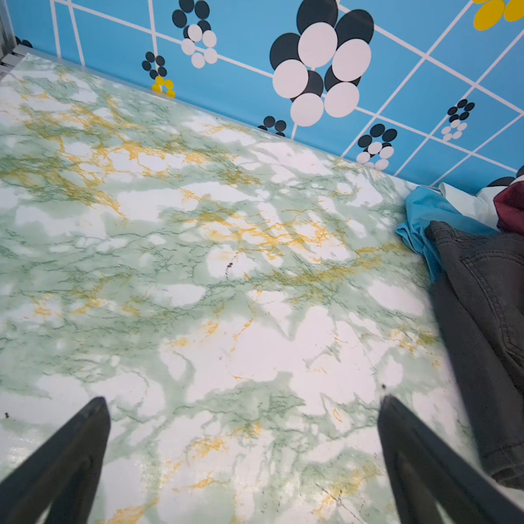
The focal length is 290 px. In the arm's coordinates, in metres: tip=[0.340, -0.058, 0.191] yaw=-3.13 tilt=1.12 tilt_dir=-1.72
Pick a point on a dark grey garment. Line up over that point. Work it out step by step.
Dark grey garment: pixel (513, 343)
Going straight down, the gripper lands at: (165, 453)
Gap right in the picture ~ 0.360 m
Gap up in the picture ~ 0.093 m
Picture right, in the arm's axes = (cos(yaw), sin(yaw)) = (cos(-3.13), sin(-3.13)) = (-1.000, -0.012)
Picture up, in the arm's axes = (-sin(yaw), cos(yaw)) = (0.012, -1.000)
Move = gap right * picture right + gap up * picture up = 0.360 * (-1.000, -0.012) + 0.093 * (0.012, -1.000) = (-0.359, -0.097) m
New position = tip + move = (0.340, -0.058) + (-0.359, -0.097) = (-0.019, -0.155) m
Distance to move = sqrt((-0.359)**2 + (-0.097)**2) = 0.372 m
Lined up to begin with (within 0.02 m)? 0.372 >= 0.02, so no
